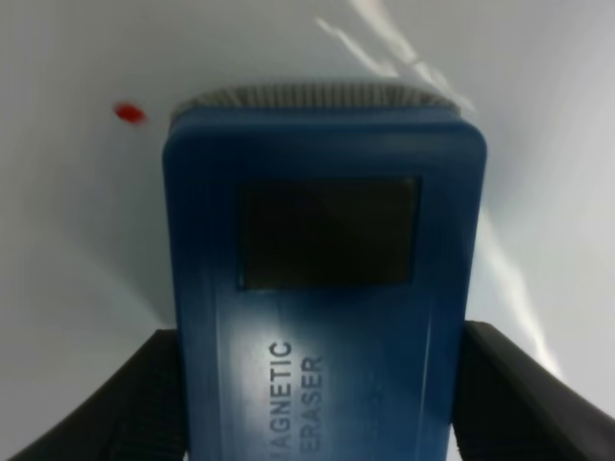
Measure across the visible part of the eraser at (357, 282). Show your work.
Actual size: about 5.2 cm
Edge pixels: (174, 282), (467, 282)
Size in the image = 467 - 174 = 293 px
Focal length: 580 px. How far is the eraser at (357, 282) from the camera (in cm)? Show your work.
Distance = focal length * actual size / size in the image = 580 * 5.2 / 293 = 10.3 cm
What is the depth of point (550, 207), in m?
0.124
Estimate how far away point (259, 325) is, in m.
0.105
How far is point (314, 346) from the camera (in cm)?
10.7
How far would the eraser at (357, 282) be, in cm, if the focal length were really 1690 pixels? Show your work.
Distance = focal length * actual size / size in the image = 1690 * 5.2 / 293 = 30.0 cm
